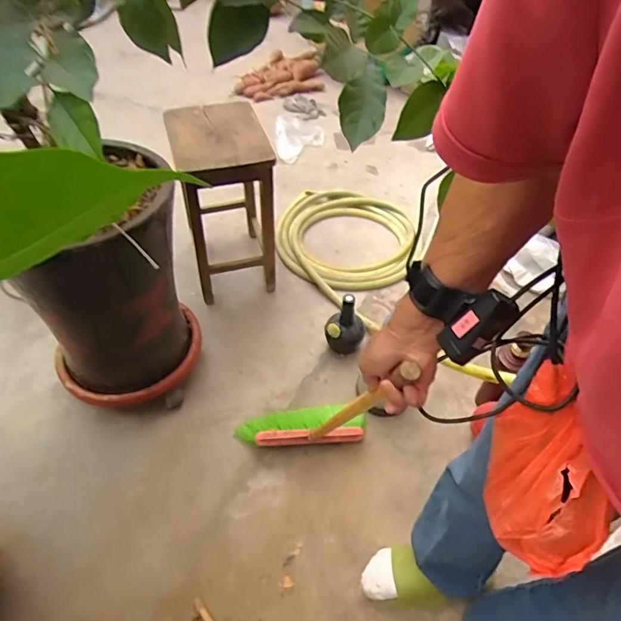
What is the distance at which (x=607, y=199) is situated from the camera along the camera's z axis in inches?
8.99

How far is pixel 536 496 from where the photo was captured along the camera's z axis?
0.41 meters

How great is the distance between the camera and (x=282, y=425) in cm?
114.2

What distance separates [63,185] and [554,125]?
0.23 meters

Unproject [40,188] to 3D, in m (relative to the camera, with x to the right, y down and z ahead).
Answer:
(-0.059, -0.027, 0.105)

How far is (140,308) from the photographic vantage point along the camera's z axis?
1006 millimetres

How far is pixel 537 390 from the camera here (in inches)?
15.71

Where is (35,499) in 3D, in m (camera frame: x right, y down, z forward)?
(-0.587, 0.404, 1.017)

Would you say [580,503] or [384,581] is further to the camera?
[384,581]

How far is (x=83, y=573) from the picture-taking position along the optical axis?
36.01 inches

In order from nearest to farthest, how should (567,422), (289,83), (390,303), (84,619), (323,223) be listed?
(567,422) → (84,619) → (390,303) → (323,223) → (289,83)

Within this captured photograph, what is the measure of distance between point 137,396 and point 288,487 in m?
0.40

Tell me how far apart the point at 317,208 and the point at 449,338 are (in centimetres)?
132.9

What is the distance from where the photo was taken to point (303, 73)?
244.9 centimetres

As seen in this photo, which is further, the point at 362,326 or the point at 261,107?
the point at 261,107

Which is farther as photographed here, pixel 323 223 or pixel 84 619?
pixel 323 223

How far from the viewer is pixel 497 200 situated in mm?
365

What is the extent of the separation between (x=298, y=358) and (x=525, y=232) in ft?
3.11

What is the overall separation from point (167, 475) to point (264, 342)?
1.445ft

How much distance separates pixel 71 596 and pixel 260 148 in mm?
1037

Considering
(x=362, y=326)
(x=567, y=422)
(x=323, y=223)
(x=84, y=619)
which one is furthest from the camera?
(x=323, y=223)

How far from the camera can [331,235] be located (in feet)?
5.33

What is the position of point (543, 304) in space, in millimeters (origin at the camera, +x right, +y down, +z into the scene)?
(695, -17, 1423)
